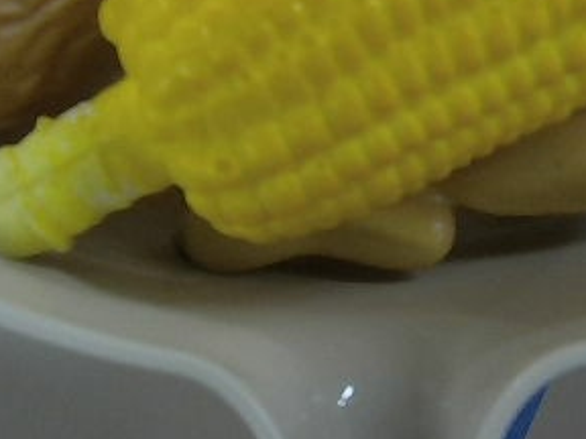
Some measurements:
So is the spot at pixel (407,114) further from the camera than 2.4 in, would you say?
Yes.

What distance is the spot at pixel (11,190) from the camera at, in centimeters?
14.3 cm.

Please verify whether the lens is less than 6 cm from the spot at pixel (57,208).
No.

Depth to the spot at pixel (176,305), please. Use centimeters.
14.6 cm.

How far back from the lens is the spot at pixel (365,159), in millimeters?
132 mm.

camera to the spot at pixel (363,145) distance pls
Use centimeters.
13.1 cm.

